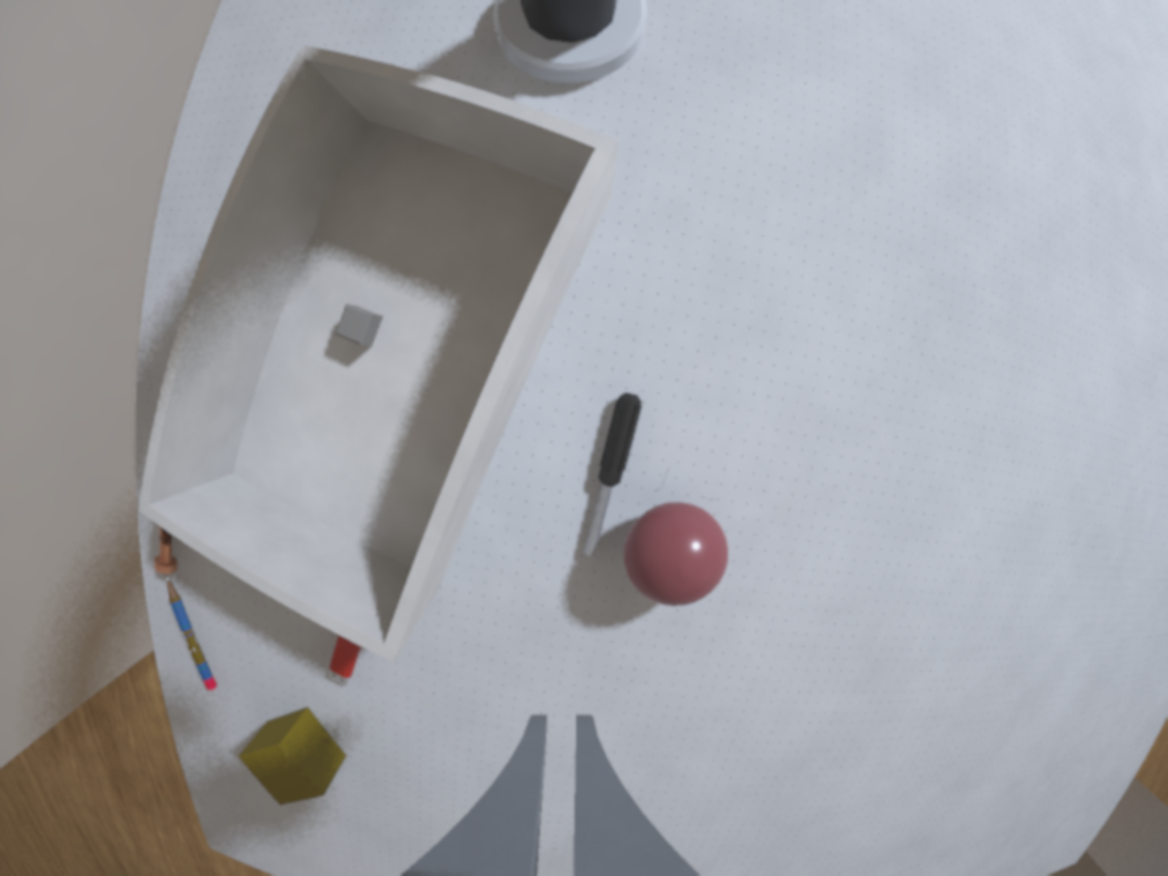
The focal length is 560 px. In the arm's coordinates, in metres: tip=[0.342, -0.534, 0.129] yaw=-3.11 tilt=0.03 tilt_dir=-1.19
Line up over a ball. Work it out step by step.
Ball: pixel (675, 553)
Where the gripper would land: (575, 537)
Gap right in the picture ≈ 0.049 m
Gap up in the picture ≈ 0.009 m, after correcting for the viewing angle (in raw pixels, the point is below the landing spot)
Picture right, in the arm's axes = (cos(yaw), sin(yaw)) = (cos(-3.11), sin(-3.11)) = (-1.000, -0.032)
Picture up, in the arm's axes = (-sin(yaw), cos(yaw)) = (0.032, -1.000)
Move = gap right · picture right + gap up · picture up = 0.049 · (-1.000, -0.032) + 0.009 · (0.032, -1.000) = (-0.049, -0.011) m
New position = tip + move = (0.342, -0.534) + (-0.049, -0.011) = (0.293, -0.545) m
Distance to move = √((-0.049)² + (-0.011)²) = 0.050 m
Lined up before moving (within 0.02 m)? 0.050 ≥ 0.02, so no
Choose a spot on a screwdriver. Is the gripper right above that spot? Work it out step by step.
Screwdriver: pixel (614, 459)
Where the gripper would land: (575, 537)
Gap right in the picture ≈ 0.022 m
Gap up in the picture ≈ 0.048 m
Picture right, in the arm's axes = (cos(yaw), sin(yaw)) = (cos(-3.11), sin(-3.11)) = (-1.000, -0.032)
Picture up, in the arm's axes = (-sin(yaw), cos(yaw)) = (0.032, -1.000)
Move = gap right · picture right + gap up · picture up = 0.022 · (-1.000, -0.032) + 0.048 · (0.032, -1.000) = (-0.020, -0.049) m
New position = tip + move = (0.342, -0.534) + (-0.020, -0.049) = (0.322, -0.583) m
Distance to move = √((-0.020)² + (-0.049)²) = 0.053 m
Lined up (within 0.02 m)? 0.053 ≥ 0.02, so no
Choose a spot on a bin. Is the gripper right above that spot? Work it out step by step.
Bin: pixel (383, 422)
Where the gripper would land: (575, 537)
Gap right in the picture ≈ -0.111 m
Gap up in the picture ≈ 0.069 m
Picture right, in the arm's axes = (cos(yaw), sin(yaw)) = (cos(-3.11), sin(-3.11)) = (-1.000, -0.032)
Picture up, in the arm's axes = (-sin(yaw), cos(yaw)) = (0.032, -1.000)
Move = gap right · picture right + gap up · picture up = -0.111 · (-1.000, -0.032) + 0.069 · (0.032, -1.000) = (0.113, -0.065) m
New position = tip + move = (0.342, -0.534) + (0.113, -0.065) = (0.455, -0.599) m
Distance to move = √(0.113² + (-0.065)²) = 0.130 m
Lined up (within 0.02 m)? 0.130 ≥ 0.02, so no
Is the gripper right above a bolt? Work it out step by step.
Bolt: pixel (166, 553)
Where the gripper would land: (575, 537)
Gap right in the picture ≈ -0.295 m
Gap up in the picture ≈ -0.021 m
Picture right, in the arm's axes = (cos(yaw), sin(yaw)) = (cos(-3.11), sin(-3.11)) = (-1.000, -0.032)
Picture up, in the arm's axes = (-sin(yaw), cos(yaw)) = (0.032, -1.000)
Move = gap right · picture right + gap up · picture up = -0.295 · (-1.000, -0.032) + (-0.021) · (0.032, -1.000) = (0.294, 0.030) m
New position = tip + move = (0.342, -0.534) + (0.294, 0.030) = (0.636, -0.504) m
Distance to move = √(0.294² + 0.030²) = 0.296 m
Lined up (within 0.02 m)? 0.296 ≥ 0.02, so no
